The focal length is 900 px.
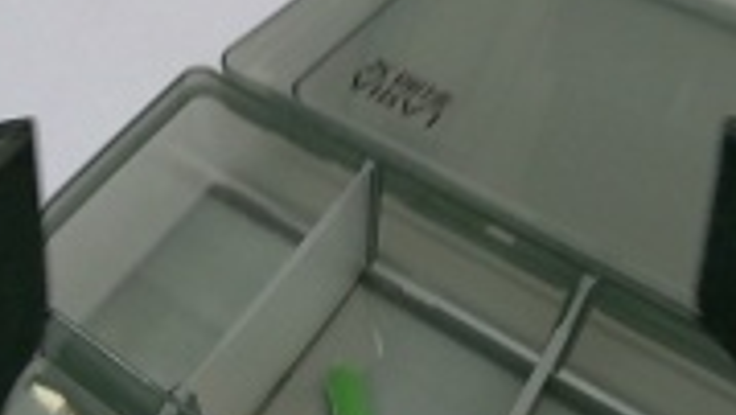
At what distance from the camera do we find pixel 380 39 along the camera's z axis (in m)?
0.250

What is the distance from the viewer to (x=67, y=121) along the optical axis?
24.5 cm

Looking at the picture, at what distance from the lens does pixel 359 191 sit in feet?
0.610

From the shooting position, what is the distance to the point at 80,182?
0.185 metres

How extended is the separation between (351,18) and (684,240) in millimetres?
104

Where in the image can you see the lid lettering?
[409, 92]

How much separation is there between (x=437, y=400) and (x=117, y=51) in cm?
13.9

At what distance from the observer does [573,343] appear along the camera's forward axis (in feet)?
0.620

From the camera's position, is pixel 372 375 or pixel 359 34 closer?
pixel 372 375

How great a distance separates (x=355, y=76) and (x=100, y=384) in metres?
0.106

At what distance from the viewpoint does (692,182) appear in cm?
23.5

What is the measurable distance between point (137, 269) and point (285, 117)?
2.14 inches

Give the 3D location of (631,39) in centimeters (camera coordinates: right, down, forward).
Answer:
(7.6, -4.9, 26.3)

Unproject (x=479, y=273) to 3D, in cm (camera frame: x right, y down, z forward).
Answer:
(2.6, 1.5, 21.9)

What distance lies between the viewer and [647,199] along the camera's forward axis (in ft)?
0.759

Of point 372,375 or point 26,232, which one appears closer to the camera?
point 26,232

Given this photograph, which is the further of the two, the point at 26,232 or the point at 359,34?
the point at 359,34

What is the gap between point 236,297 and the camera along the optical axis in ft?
0.705
